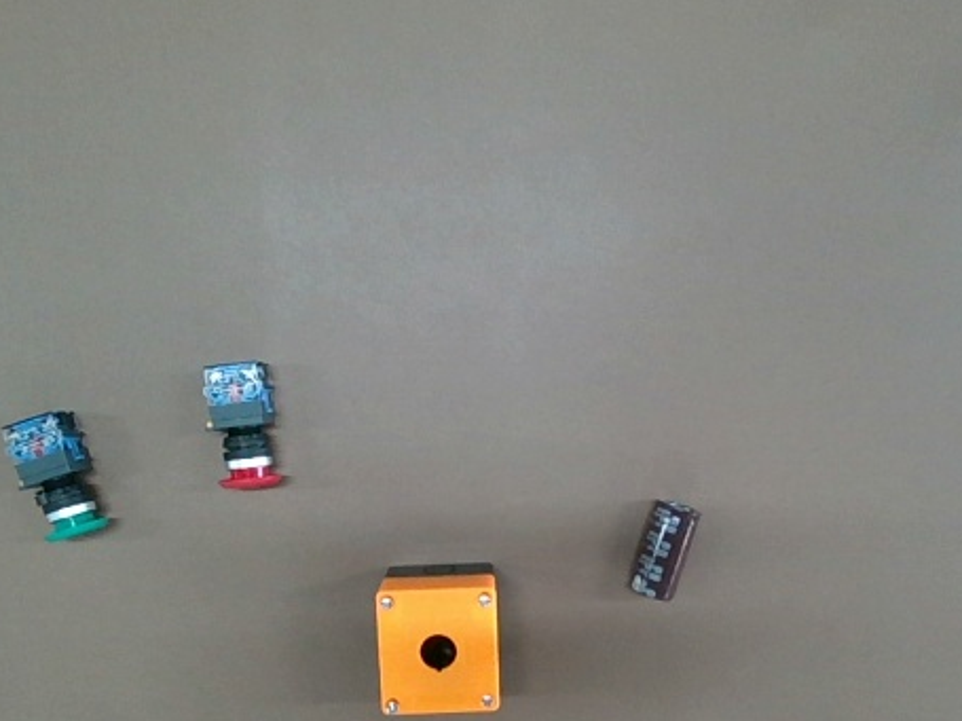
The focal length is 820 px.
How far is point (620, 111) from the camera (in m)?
0.514
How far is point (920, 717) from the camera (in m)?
0.577
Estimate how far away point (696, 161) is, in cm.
52.0
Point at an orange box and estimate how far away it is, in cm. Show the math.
Pixel: (438, 607)
Edge pixels: (435, 565), (441, 713)
Span in the image = √((441 - 435)² + (713 - 565)²) = 148 px
Real span ≈ 9.1 cm
Depth = focal length · real span / span in the image = 820 · 9.1 / 148 = 50.4 cm
